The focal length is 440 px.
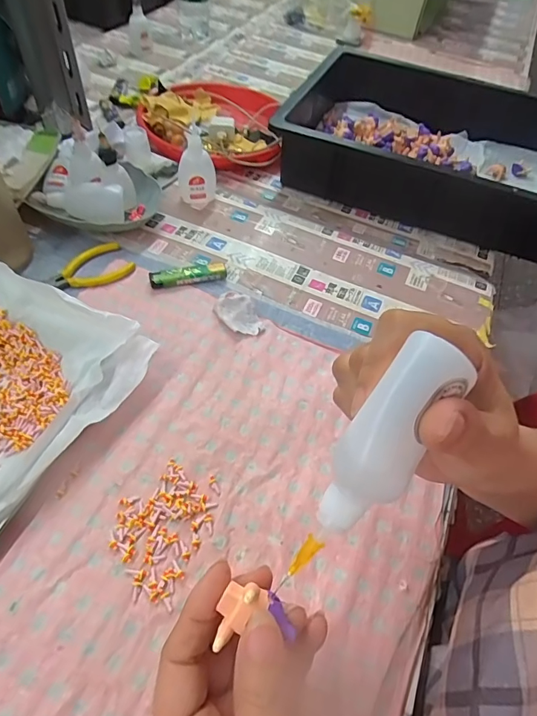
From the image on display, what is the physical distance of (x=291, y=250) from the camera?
0.527m

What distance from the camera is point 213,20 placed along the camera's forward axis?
1.042 m

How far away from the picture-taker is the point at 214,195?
1.876 ft

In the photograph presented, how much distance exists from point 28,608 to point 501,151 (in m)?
0.872

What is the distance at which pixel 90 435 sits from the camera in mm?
362

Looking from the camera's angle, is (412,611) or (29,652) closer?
(29,652)

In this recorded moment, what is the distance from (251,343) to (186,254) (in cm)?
14.7

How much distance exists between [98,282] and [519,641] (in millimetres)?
449

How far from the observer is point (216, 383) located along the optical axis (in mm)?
407

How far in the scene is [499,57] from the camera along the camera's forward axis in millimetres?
1114

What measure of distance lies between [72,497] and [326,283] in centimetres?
33.0

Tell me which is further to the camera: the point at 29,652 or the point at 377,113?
the point at 377,113

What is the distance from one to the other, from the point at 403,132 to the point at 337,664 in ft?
2.309

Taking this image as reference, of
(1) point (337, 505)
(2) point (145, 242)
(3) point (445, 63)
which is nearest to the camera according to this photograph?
(1) point (337, 505)

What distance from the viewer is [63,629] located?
287 millimetres

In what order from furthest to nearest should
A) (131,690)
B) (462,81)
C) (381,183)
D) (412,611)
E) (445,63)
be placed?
(445,63), (462,81), (381,183), (412,611), (131,690)

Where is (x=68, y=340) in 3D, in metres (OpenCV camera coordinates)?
(-0.183, -0.016, 0.403)

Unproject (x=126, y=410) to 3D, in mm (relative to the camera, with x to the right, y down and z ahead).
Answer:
(-122, 45, 378)

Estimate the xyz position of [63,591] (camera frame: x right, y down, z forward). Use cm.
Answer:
(-14.0, 15.9, 30.0)

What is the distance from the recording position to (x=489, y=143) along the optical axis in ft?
2.418

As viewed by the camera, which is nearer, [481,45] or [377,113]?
[377,113]

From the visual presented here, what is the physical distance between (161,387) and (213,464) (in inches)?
3.43

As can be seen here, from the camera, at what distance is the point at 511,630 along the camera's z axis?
0.213m
